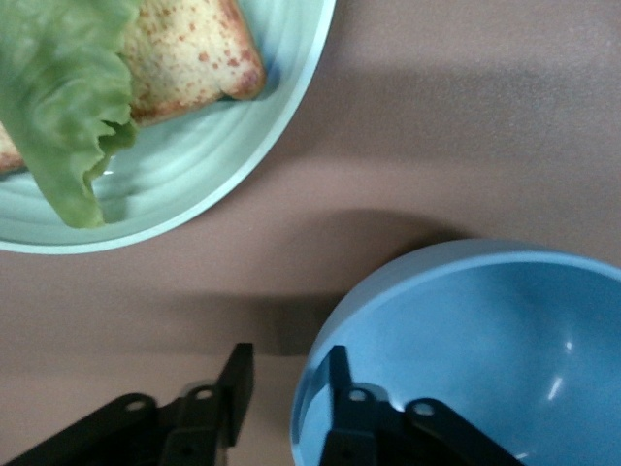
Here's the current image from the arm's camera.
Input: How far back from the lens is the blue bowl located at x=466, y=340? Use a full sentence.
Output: By my estimate, the blue bowl located at x=466, y=340 is 170 millimeters from the camera.
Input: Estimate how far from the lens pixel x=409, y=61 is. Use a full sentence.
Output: The camera depth at pixel x=409, y=61 is 137 millimeters.
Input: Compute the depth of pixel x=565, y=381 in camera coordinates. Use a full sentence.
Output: From where the picture was taken, pixel x=565, y=381 is about 156 millimeters away.
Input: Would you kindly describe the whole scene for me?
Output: A pale green plate in the upper left holds toasted-looking bread with a leaf of what looks like lettuce on it. An empty-looking blue bowl sits at the lower right, and two black gripper fingers reach in from the bottom edge. Everything is set on a plain brownish-beige surface with soft shadows.
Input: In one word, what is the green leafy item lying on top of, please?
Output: Bread
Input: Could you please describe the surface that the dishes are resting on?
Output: They are resting on a plain, brownish-beige surface.
